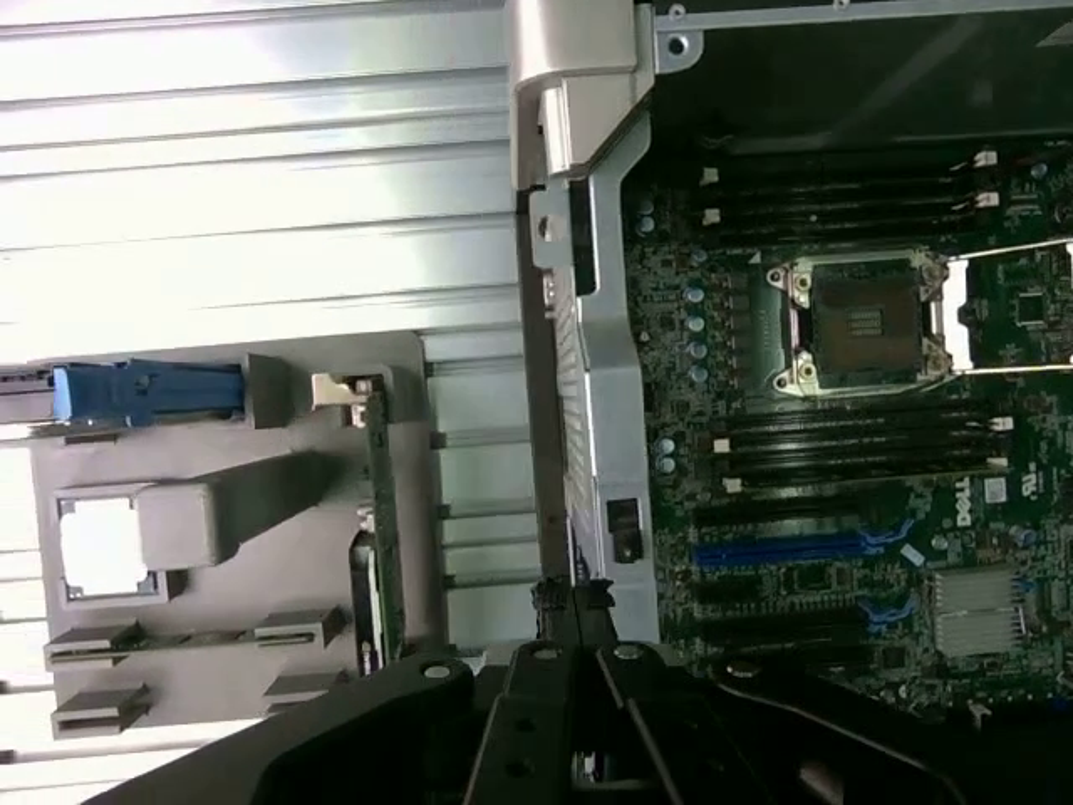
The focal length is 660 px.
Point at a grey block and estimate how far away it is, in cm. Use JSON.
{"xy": [195, 520], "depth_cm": 22.0}
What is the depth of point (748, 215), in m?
0.342
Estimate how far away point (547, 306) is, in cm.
33.7
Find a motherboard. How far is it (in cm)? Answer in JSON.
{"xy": [850, 319], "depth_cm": 34.6}
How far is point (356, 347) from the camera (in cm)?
36.0
